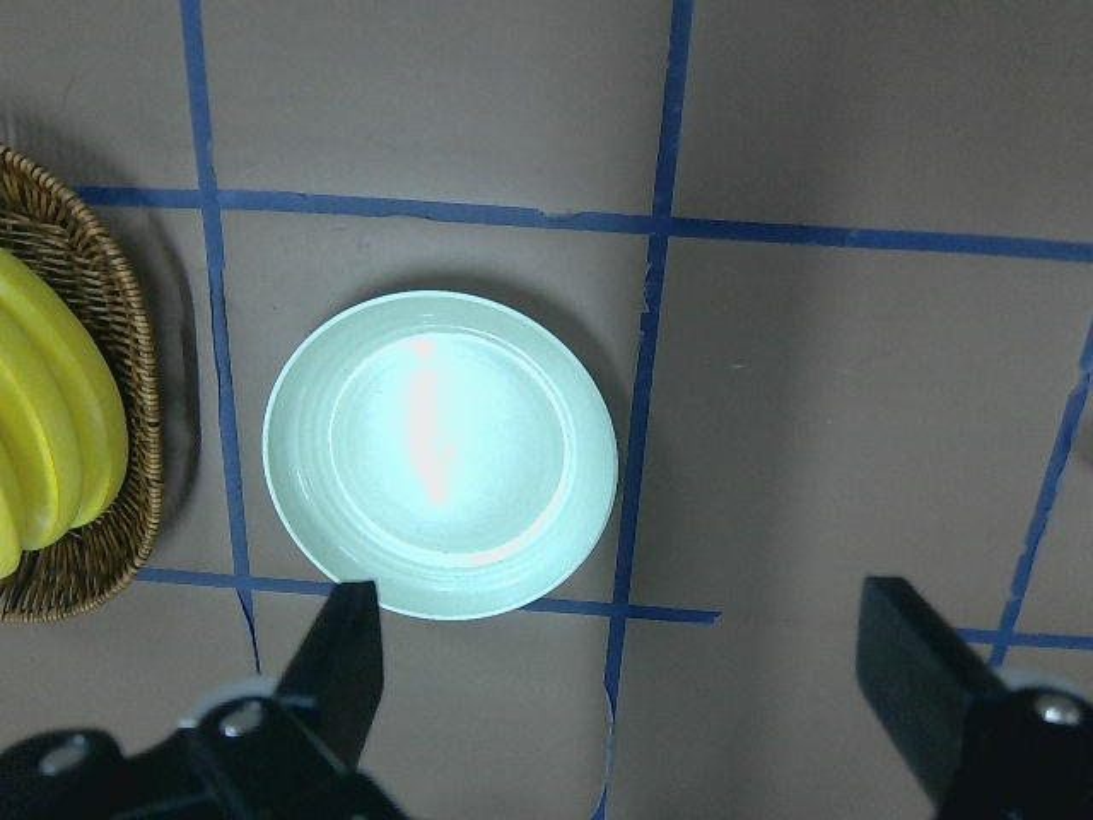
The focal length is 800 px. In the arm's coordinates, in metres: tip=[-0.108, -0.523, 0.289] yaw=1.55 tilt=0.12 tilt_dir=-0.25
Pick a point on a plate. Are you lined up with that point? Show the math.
Plate: pixel (441, 453)
Going straight down, the gripper lands at: (607, 309)
Error right in the image ≈ -0.095 m
Error up in the image ≈ -0.082 m
Image right, in the arm's axes = (cos(yaw), sin(yaw)) = (cos(1.55), sin(1.55)) = (0.021, 1.000)
Image up, in the arm's axes = (-sin(yaw), cos(yaw)) = (-1.000, 0.021)
Move = error right × image right + error up × image up = -0.095 × (0.021, 1.000) + (-0.082) × (-1.000, 0.021) = (0.080, -0.097) m
Goal = tip + move = (-0.108, -0.523) + (0.080, -0.097) = (-0.028, -0.620) m
Length of the move = √(0.080² + (-0.097)²) = 0.126 m
Lined up (within 0.02 m)? 0.126 ≥ 0.02, so no
